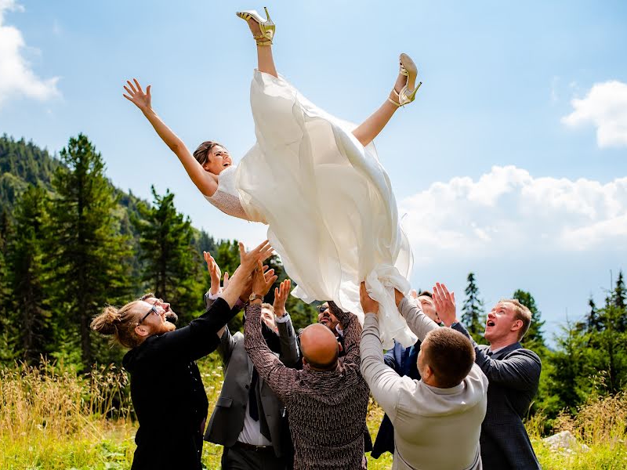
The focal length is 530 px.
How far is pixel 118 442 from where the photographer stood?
19.6 feet

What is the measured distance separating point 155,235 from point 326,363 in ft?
91.5

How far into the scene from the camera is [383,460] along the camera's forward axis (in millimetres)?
5866

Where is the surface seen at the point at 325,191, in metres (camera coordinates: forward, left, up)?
(2.80, -0.06, 0.23)

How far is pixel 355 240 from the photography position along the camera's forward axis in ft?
9.64

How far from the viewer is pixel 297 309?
34.5 m

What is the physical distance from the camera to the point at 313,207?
2.83 metres

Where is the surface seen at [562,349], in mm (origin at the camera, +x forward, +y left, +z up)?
(15444, -7284, -3360)

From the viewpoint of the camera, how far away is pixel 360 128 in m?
3.10

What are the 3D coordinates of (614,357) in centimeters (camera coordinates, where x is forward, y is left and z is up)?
(1456, -830, -339)

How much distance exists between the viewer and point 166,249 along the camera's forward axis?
95.9 feet

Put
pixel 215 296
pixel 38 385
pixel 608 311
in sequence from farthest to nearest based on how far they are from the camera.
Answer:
1. pixel 608 311
2. pixel 38 385
3. pixel 215 296

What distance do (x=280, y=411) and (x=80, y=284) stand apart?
84.4 feet

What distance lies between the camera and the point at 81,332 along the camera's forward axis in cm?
2628

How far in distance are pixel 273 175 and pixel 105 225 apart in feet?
87.0

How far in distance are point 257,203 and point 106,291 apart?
2677 cm

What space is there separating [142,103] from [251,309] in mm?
1376

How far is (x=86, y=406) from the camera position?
6.39m

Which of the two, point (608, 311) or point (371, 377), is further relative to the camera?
point (608, 311)

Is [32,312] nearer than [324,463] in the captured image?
No

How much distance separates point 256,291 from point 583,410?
581 cm

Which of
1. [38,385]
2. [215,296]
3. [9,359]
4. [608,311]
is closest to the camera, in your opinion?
[215,296]

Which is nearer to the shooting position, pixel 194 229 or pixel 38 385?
pixel 38 385
